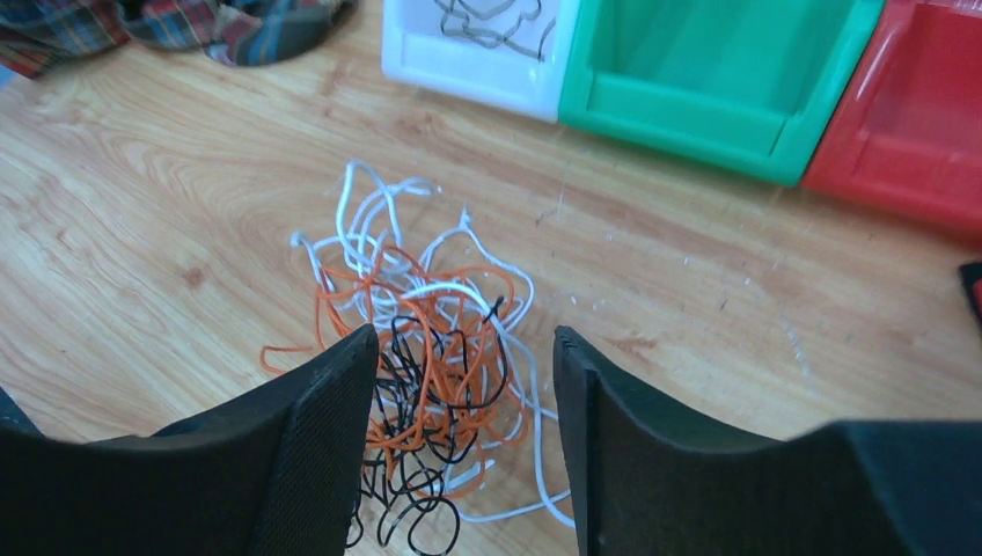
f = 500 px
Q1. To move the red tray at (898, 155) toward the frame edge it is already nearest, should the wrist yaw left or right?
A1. left

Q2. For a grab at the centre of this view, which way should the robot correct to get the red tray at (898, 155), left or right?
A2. right

